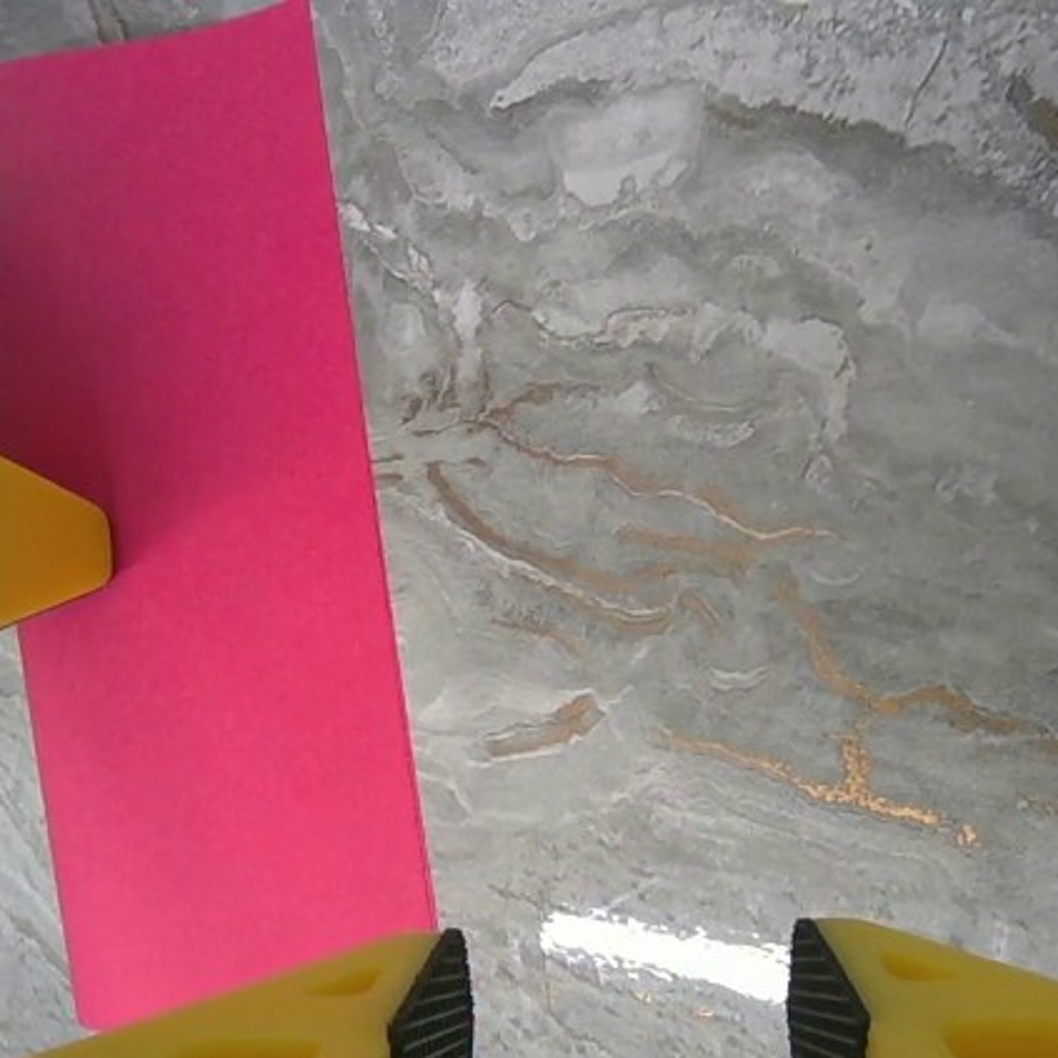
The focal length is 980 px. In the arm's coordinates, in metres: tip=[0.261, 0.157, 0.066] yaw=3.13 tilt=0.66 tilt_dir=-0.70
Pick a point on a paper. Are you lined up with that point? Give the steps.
Paper: at (193, 451)
Spot straight below the gripper: (822, 829)
Gap right in the image ≈ -0.128 m
Gap up in the image ≈ 0.064 m
Image right, in the arm's axes = (cos(yaw), sin(yaw)) = (cos(3.13), sin(3.13)) = (-1.000, 0.012)
Image up, in the arm's axes = (-sin(yaw), cos(yaw)) = (-0.012, -1.000)
Move = gap right * image right + gap up * image up = -0.128 * (-1.000, 0.012) + 0.064 * (-0.012, -1.000) = (0.127, -0.066) m
Goal = tip + move = (0.261, 0.157) + (0.127, -0.066) = (0.388, 0.091) m
Length of the move = sqrt(0.127^2 + (-0.066)^2) = 0.143 m
Lined up (within 0.02 m)? 0.143 >= 0.02, so no
